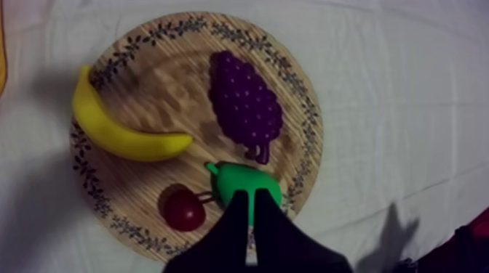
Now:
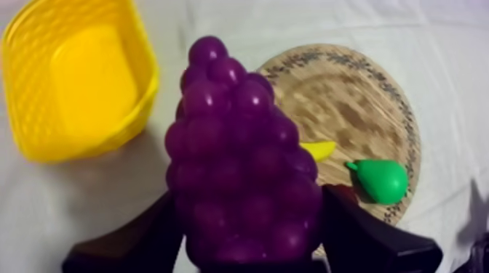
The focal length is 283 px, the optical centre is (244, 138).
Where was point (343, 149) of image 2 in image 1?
[206, 146]
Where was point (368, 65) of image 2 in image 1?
[268, 46]
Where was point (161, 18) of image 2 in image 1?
out of view
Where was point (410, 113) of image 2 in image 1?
[316, 115]
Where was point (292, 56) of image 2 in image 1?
[163, 25]
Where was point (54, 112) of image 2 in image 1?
out of view
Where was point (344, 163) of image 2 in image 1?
[204, 163]
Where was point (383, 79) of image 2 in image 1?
[287, 66]
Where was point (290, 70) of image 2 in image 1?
[157, 41]
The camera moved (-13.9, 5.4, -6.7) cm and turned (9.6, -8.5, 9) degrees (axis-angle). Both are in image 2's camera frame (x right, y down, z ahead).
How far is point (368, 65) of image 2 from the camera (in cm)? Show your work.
Same point in image 1: (268, 46)
Lens distortion: too large to triangulate
Depth: about 42.9 cm
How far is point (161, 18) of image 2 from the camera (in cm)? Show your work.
Same point in image 1: out of view, so can't triangulate
Depth: about 40.0 cm
